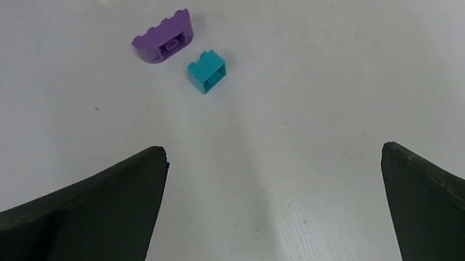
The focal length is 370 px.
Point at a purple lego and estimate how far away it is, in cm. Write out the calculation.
Pixel: (164, 40)
Opposite edges: (139, 55), (190, 23)
Size in pixels = √((190 - 139)² + (55 - 23)²) = 60 px
Real size ≈ 5.9 cm
Distance from the camera = focal length · real size / size in pixels = 370 · 5.9 / 60 = 36.4 cm
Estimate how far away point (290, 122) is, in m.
0.375
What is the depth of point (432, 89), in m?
0.405
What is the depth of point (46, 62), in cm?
36.5
